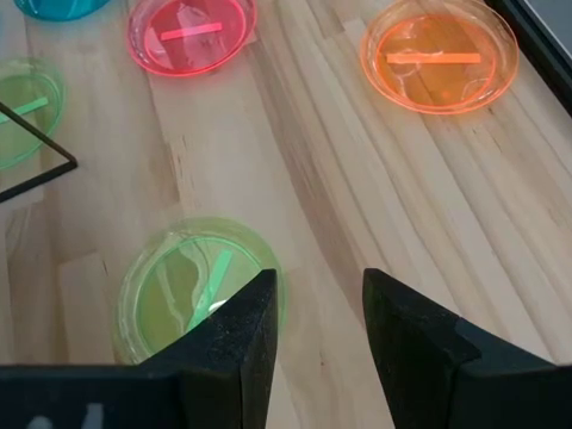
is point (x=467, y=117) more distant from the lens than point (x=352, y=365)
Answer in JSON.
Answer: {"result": true}
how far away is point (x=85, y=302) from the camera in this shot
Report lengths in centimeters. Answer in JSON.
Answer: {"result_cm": 36.3}
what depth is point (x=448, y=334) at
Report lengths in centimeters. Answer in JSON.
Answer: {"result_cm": 6.7}
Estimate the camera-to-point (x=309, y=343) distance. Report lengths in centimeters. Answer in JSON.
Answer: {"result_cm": 32.8}
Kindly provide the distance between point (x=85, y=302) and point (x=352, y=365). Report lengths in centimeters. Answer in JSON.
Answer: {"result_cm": 25.1}
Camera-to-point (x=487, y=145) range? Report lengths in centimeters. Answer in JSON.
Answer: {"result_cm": 37.4}
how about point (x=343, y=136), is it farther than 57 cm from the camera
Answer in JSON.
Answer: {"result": false}
